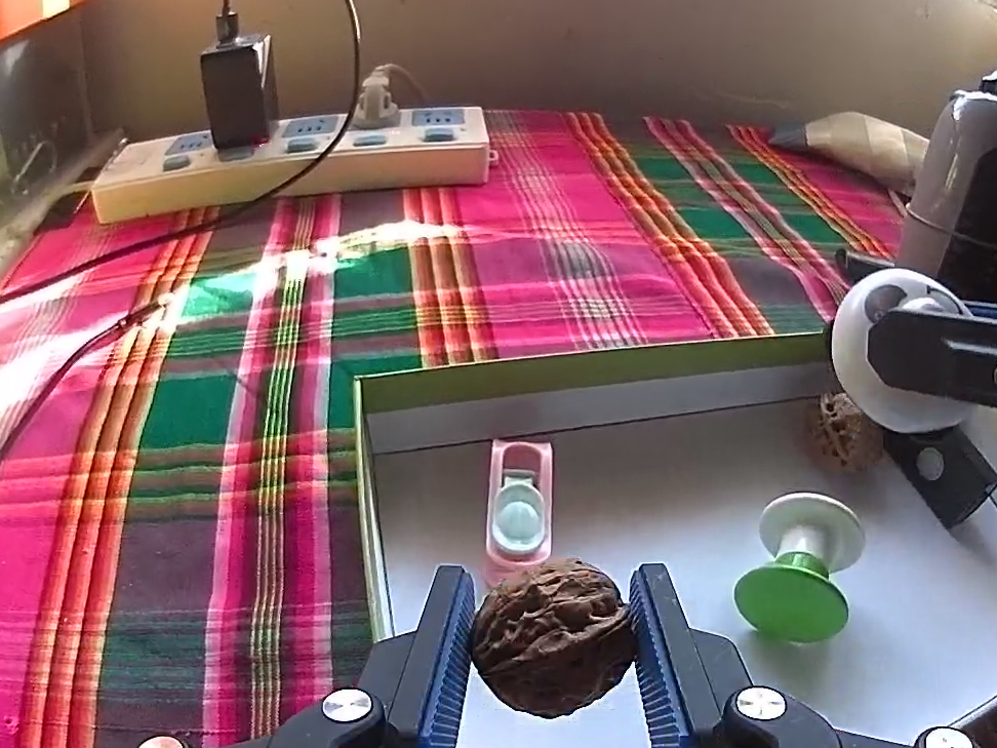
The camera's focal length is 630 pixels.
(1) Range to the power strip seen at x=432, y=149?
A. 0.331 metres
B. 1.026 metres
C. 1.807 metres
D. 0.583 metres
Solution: A
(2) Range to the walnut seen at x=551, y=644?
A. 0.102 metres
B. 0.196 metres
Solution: A
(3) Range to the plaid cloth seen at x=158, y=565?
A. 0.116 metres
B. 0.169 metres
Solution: B
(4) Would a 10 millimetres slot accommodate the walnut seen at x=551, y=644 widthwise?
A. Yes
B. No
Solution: B
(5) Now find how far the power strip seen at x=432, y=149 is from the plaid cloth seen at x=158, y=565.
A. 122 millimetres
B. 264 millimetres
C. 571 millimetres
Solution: B
